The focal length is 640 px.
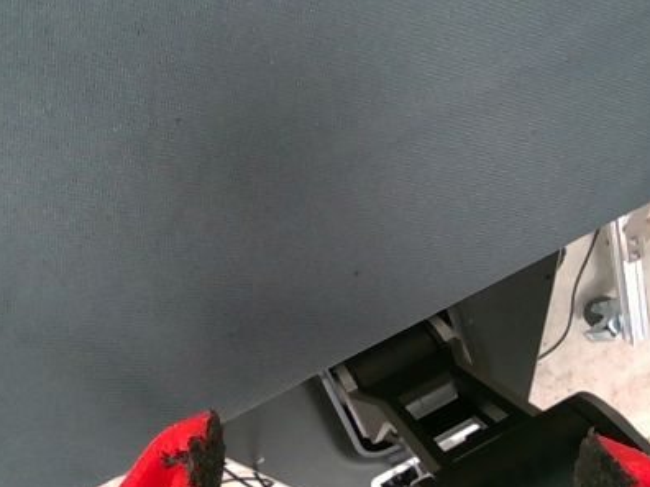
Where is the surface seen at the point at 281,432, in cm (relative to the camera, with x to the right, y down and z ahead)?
(-6.1, 26.7, 88.6)

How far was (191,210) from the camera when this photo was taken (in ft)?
0.602

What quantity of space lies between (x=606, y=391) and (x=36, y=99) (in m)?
1.495

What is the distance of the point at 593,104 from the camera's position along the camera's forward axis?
208mm

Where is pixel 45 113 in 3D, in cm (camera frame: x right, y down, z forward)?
(-7.1, -3.3, 16.6)

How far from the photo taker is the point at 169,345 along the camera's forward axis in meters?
0.193

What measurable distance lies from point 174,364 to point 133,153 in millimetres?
65

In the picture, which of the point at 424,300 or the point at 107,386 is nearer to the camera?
the point at 107,386

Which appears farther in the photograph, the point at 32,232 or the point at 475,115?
the point at 475,115

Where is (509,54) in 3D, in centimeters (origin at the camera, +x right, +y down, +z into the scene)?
(5.6, -5.7, 19.6)

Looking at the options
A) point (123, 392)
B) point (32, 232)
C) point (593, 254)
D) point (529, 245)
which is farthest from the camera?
point (593, 254)

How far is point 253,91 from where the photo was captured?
0.179 metres

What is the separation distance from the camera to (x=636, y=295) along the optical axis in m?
1.235

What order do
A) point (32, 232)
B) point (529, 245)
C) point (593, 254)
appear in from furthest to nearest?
point (593, 254), point (529, 245), point (32, 232)

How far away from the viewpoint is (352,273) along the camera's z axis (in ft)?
0.665

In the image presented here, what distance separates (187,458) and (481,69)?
0.153m

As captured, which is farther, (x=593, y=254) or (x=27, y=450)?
(x=593, y=254)

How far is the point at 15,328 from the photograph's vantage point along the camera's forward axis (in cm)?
18.0

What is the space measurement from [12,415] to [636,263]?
1.233m

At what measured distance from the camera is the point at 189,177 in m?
0.181

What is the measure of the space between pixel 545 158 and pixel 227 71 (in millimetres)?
106

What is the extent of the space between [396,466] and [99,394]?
824 mm

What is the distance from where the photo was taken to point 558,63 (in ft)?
0.658
